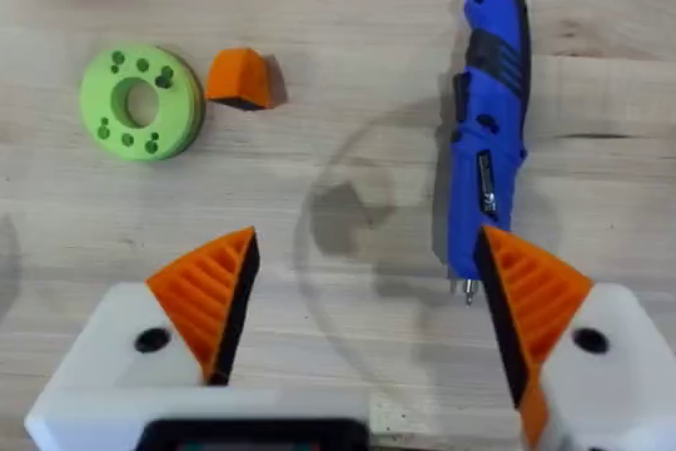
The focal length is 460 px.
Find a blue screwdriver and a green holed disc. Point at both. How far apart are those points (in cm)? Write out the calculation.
Blue screwdriver: at (492, 87), depth ≈ 31.7 cm
Green holed disc: at (130, 64), depth ≈ 34.2 cm
Gap across the image ≈ 26.5 cm
Depth gap = 34.2 - 31.7 = 2.5 cm
Distance = √(gap across the image² + depth gap²) = √(26.5² + 2.5²) = 26.6 cm
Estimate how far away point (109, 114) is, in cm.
34.8
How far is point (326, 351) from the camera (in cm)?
39.2
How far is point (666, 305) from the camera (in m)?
0.372
